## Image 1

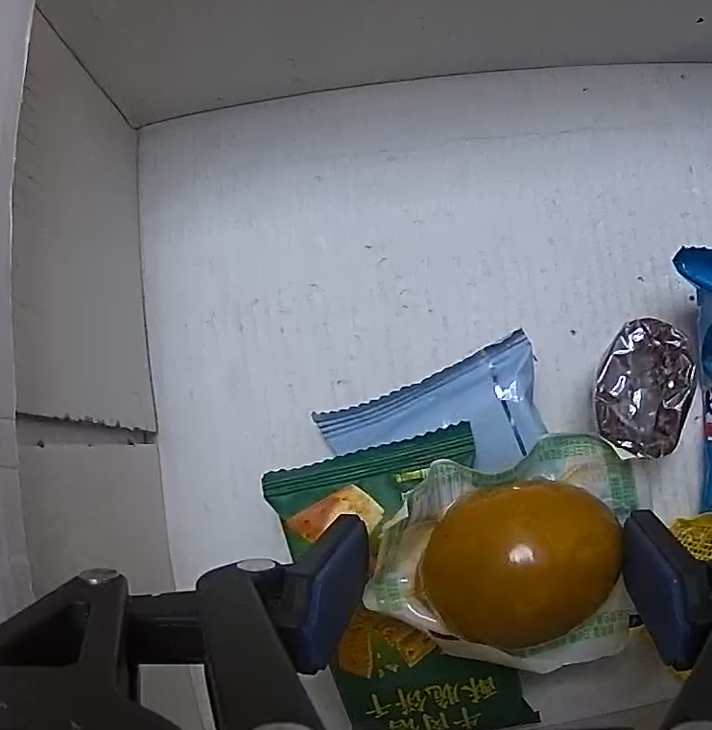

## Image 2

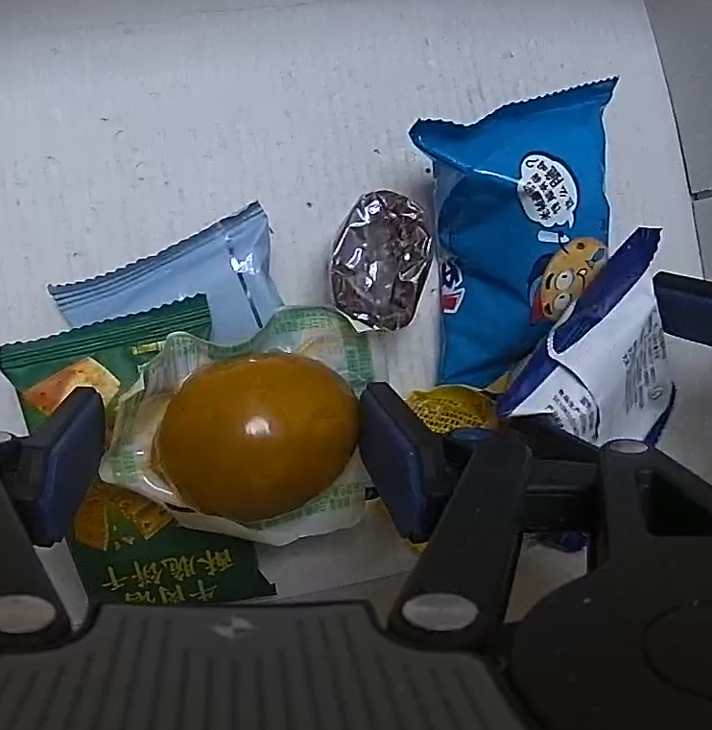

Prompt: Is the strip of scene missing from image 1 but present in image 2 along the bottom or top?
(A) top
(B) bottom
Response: B

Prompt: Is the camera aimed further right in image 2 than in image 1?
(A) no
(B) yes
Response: B

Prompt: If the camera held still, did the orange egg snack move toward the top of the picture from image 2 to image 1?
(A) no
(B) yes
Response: A

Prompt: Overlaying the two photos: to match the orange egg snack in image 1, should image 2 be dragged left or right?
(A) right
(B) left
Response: A

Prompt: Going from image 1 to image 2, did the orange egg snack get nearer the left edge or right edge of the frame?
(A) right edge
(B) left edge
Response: B

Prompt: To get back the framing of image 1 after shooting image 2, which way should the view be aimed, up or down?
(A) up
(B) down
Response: A

